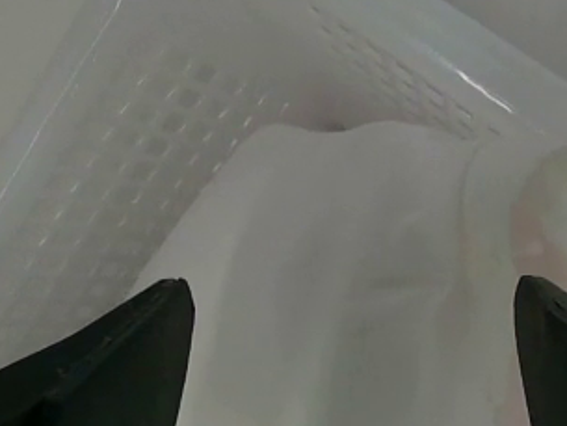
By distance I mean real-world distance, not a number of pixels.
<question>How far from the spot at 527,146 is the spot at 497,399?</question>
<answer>6.5 centimetres.</answer>
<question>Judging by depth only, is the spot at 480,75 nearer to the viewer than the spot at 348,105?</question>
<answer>Yes.</answer>
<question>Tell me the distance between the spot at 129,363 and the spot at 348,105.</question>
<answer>17.9 centimetres.</answer>
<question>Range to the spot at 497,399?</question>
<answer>18.1 centimetres.</answer>
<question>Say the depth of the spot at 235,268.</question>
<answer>18.5 centimetres.</answer>
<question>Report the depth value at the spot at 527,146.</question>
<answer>16.5 centimetres.</answer>
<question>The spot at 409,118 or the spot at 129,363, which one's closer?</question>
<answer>The spot at 129,363.</answer>
